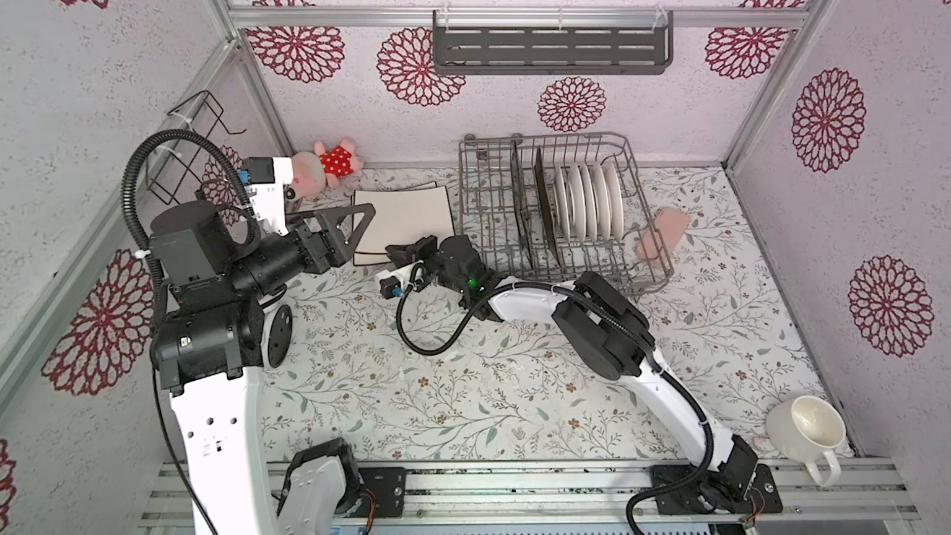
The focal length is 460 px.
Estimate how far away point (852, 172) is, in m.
0.88
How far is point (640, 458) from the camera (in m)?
0.79
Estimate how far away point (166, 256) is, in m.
0.41
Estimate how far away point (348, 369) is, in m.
0.89
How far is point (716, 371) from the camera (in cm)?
88.4
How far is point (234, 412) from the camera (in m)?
0.40
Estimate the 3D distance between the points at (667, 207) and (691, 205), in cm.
6.2
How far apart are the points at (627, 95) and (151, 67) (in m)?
0.96
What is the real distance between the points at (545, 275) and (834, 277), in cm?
58.3
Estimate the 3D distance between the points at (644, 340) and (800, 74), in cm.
77.1
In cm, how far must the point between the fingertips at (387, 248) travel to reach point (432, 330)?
19.1
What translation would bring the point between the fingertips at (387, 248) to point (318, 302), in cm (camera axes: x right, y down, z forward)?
-15.6, 11.8, 3.8
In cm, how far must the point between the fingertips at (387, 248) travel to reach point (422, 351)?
23.0
